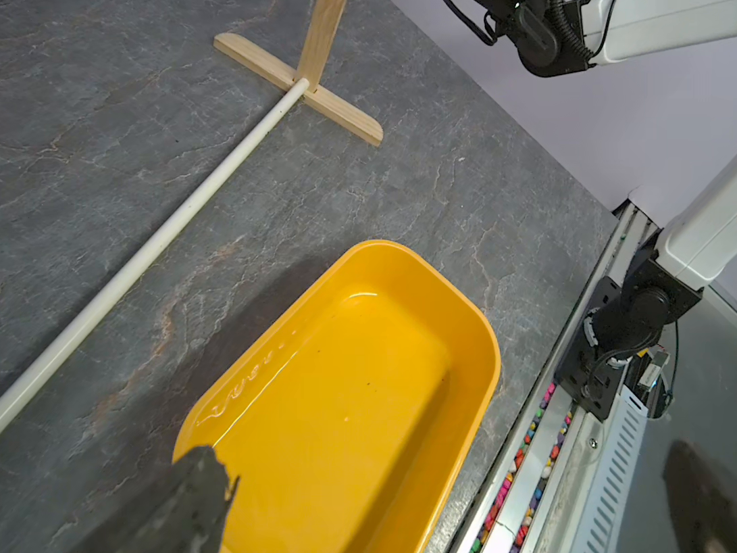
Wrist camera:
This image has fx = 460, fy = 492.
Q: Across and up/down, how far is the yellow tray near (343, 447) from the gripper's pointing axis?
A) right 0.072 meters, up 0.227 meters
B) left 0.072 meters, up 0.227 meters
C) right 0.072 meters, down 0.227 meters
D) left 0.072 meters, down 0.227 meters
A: D)
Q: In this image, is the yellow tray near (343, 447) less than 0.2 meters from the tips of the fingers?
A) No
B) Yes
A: A)
